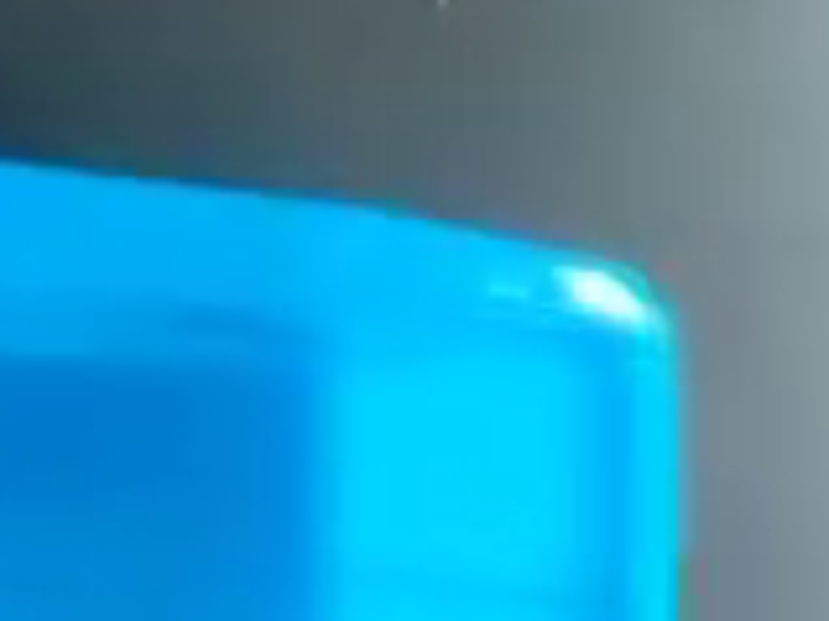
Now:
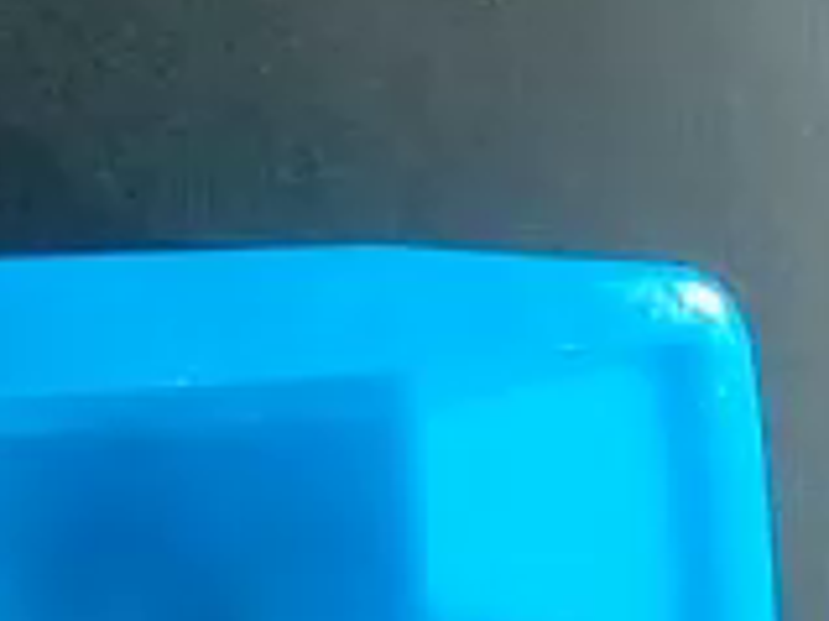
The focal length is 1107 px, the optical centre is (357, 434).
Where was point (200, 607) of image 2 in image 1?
[127, 533]
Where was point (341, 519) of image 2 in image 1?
[263, 464]
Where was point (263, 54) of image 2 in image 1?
[233, 25]
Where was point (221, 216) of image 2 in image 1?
[179, 169]
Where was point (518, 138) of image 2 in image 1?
[451, 135]
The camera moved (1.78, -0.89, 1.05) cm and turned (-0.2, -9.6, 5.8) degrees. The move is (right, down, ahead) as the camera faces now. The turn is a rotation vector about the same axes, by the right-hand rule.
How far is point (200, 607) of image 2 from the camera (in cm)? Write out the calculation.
Match in image 1: (127, 533)
Lens distortion: small
With the camera's turn undone = (127, 533) rotated by (0.2, 9.6, -5.8) degrees = (326, 540)
Disparity in x = 326 - 200 = 126 px
Pixels from centre = 326 - 357 = -31 px
Depth = (focal length * move right - pixels from centre * move ahead) / disparity = (1107 * 1.78 - (-31) * 1.05) / 126 = (1970.46 - (-32.55)) / 126 = 2003.01 / 126 = 15.9 cm
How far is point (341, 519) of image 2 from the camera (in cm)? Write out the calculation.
Match in image 1: (263, 464)
Lens distortion: small
With the camera's turn undone = (263, 464) rotated by (0.2, 9.6, -5.8) degrees = (452, 460)
Disparity in x = 452 - 341 = 111 px
Pixels from centre = 452 - 357 = 95 px
Depth = (focal length * move right - pixels from centre * move ahead) / disparity = (1107 * 1.78 - 95 * 1.05) / 111 = (1970.46 - 99.75) / 111 = 1870.71 / 111 = 16.9 cm
